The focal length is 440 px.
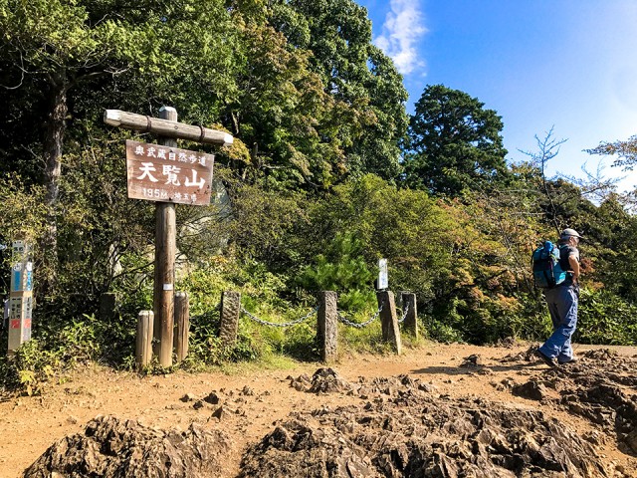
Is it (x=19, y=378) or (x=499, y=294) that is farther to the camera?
(x=499, y=294)

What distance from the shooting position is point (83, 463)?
9.23 ft

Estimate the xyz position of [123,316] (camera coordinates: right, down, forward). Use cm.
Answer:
(-276, 109, 629)

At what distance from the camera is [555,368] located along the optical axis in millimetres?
5332

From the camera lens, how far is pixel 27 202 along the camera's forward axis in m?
5.55

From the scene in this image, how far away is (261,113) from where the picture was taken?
1486 cm

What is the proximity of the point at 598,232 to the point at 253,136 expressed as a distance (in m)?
12.2

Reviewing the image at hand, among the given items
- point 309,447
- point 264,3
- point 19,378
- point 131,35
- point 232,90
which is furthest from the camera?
point 264,3

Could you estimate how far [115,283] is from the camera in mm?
6863

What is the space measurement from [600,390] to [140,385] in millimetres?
4823

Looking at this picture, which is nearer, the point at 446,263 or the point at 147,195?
the point at 147,195

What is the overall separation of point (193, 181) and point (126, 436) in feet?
12.3

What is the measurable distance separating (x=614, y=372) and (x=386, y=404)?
305cm

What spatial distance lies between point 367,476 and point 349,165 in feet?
53.4

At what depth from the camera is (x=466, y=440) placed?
286cm

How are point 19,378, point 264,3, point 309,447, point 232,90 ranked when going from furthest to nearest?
point 264,3
point 232,90
point 19,378
point 309,447

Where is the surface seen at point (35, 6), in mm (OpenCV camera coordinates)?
(-3871, -3177, 6070)

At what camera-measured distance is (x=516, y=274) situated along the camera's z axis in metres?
11.7

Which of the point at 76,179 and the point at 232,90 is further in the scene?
the point at 232,90

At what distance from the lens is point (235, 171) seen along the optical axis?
1142 centimetres

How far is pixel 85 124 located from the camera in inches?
365

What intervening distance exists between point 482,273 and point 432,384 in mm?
7564

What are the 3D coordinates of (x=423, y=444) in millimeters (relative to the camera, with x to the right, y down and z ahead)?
(643, 1258, 2719)
